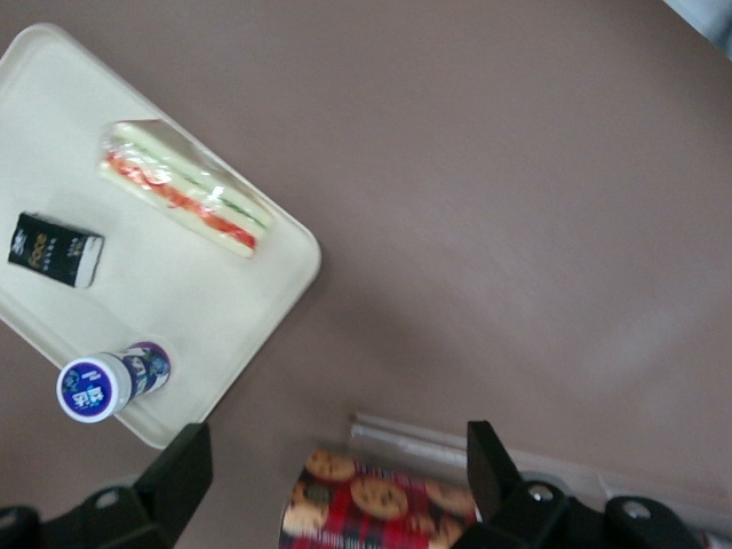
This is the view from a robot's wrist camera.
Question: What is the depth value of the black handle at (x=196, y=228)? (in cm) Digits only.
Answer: Not visible

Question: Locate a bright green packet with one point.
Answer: Not found

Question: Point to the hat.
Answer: Can't see any hat

Question: distance pixel (x=180, y=386) and pixel (x=488, y=254)
(in cm) Digits only.
Answer: 33

Question: What depth would a depth sensor at the camera report for the red cookie packet? (in cm) Digits only.
Answer: 34

